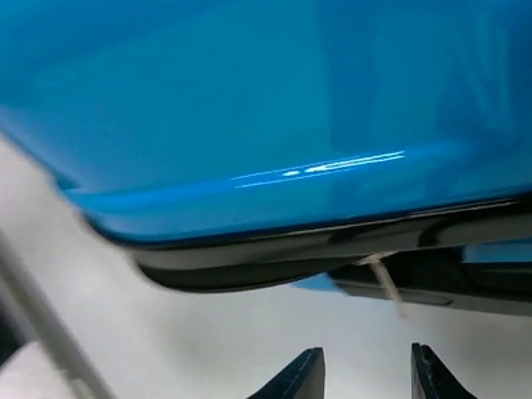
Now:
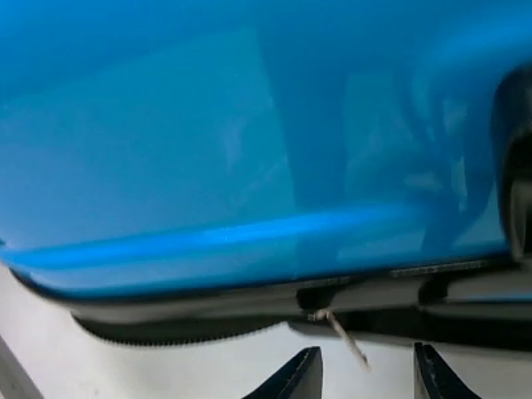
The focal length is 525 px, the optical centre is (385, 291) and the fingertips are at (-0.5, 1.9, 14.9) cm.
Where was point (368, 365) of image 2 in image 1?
[409, 321]
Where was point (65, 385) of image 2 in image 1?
[114, 349]
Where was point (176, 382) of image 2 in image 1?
[222, 341]
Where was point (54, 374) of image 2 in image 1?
[102, 343]
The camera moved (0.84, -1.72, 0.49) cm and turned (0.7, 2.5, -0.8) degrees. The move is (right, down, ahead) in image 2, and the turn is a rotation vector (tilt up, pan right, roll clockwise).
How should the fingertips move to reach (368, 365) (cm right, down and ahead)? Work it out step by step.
Match in image 1: (409, 321)
Lens distortion: small
Corrected for the turn = (409, 321) rotated by (-0.7, -2.5, 0.8) degrees = (386, 328)
Shift in y = 328 - 365 = -37 px
Pixels from centre = 328 - 291 = 37 px
Depth = (focal length × move down - pixels from centre × move ahead) / shift = (525 × (-1.72) - 37 × 0.49) / (-37) = (-903 - 18.13) / (-37) = -921.13 / (-37) = 24.9 cm
Right of the camera = (x - centre x) × depth / focal length = (368 - 385) × 24.9 / 525 = -0.8 cm
Down from the camera = (y - centre y) × depth / focal length = (365 - 291) × 24.9 / 525 = 3.5 cm
From the fingertips = (right, down, depth) - fingertips = (-0.8, 3.5, 24.9) - (-0.5, 1.9, 14.9) = (-0.3, 1.6, 10.0) cm
Is that point where the fingertips would close? no
